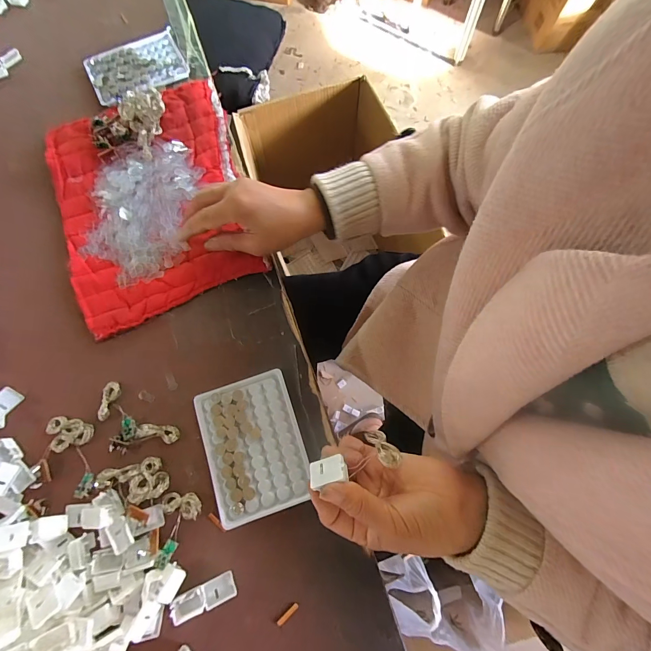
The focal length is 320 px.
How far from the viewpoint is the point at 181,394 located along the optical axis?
1.134 ft

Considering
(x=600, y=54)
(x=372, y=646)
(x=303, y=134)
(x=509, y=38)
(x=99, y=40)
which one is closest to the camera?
(x=600, y=54)

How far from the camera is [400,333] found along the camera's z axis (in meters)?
0.410

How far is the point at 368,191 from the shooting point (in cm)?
33.1

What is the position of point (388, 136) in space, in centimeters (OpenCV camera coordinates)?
(17.0, -51.0, 87.1)

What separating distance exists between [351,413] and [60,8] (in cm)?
105.8

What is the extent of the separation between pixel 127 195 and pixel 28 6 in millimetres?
437

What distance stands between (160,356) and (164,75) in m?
0.403

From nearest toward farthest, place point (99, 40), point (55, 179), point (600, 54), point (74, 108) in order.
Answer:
point (600, 54) < point (55, 179) < point (74, 108) < point (99, 40)

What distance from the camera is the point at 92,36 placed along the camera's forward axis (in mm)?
505

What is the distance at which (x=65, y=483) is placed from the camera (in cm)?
32.2

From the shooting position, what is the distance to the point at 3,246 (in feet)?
1.323

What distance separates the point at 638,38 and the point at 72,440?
49.8 cm

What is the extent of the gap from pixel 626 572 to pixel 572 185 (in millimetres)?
214

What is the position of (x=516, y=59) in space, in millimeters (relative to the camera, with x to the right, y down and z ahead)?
(789, -1095, 1334)

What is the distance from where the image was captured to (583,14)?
129.5 centimetres

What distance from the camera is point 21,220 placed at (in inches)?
16.08

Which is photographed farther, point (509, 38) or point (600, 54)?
point (509, 38)

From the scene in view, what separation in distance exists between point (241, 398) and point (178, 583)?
16.7 cm

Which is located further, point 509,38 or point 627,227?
point 509,38

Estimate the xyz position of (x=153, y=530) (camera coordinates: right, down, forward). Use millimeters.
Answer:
(-161, 192, 304)

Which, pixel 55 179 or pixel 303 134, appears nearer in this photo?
pixel 55 179

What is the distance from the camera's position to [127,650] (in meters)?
0.275
